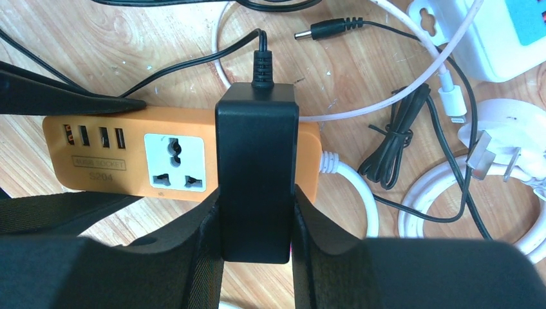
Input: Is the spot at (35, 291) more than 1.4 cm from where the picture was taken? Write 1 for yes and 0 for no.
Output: 1
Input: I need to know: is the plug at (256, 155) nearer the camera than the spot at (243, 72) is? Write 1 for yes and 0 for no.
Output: 1
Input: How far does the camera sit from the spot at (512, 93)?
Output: 15.4 cm.
